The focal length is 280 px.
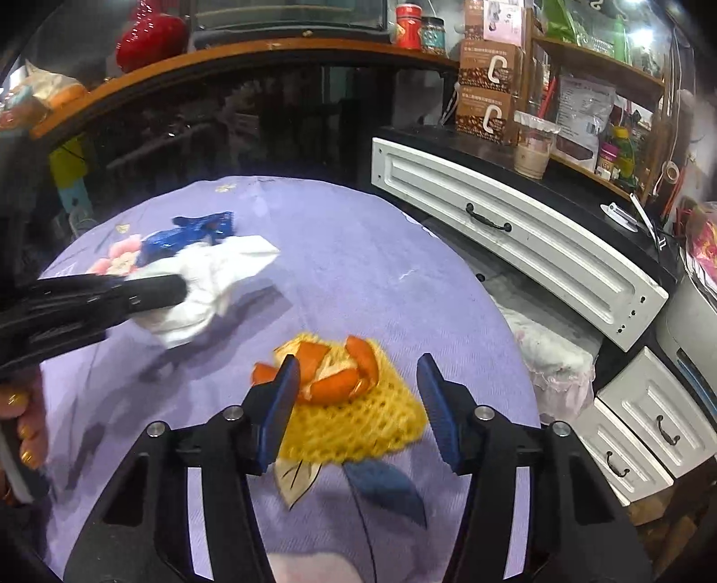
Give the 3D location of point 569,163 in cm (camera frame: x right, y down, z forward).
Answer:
(47.2, -28.4, 43.4)

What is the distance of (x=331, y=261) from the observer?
262 mm

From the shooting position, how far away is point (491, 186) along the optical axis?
0.469 metres

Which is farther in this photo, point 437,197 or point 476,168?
point 437,197

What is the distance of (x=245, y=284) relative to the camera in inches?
9.39

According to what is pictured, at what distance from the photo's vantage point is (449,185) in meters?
0.561

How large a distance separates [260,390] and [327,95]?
1.556 m

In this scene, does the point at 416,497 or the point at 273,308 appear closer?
the point at 416,497

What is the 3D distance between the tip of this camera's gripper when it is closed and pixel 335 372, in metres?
0.017

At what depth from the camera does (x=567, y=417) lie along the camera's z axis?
1.446ft

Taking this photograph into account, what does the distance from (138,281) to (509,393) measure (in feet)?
0.797

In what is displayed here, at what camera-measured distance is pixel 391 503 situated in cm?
11.5

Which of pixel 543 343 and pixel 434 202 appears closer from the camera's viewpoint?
pixel 543 343

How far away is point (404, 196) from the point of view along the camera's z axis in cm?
69.6

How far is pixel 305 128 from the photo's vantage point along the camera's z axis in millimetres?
1238

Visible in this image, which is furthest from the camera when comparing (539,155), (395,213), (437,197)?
(437,197)

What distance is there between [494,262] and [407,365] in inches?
25.38

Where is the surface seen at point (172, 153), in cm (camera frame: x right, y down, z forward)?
(-107.3, -78.5, 117.5)

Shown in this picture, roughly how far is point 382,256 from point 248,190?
0.873 ft

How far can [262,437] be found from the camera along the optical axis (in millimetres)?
69

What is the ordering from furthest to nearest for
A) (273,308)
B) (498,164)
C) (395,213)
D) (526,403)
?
(498,164), (395,213), (273,308), (526,403)

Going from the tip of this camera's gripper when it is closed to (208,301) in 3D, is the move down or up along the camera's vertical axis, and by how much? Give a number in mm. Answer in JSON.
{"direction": "up", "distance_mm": 30}

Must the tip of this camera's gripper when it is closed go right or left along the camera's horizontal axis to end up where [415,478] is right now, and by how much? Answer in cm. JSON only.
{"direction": "right", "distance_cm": 3.0}

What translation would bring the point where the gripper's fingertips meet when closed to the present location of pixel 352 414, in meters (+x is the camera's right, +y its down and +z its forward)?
(-0.004, 0.028, 0.004)

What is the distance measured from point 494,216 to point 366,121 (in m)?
0.935

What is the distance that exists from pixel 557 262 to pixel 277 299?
18.92 inches

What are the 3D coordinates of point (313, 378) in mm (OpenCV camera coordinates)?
(-24, 46, 138)
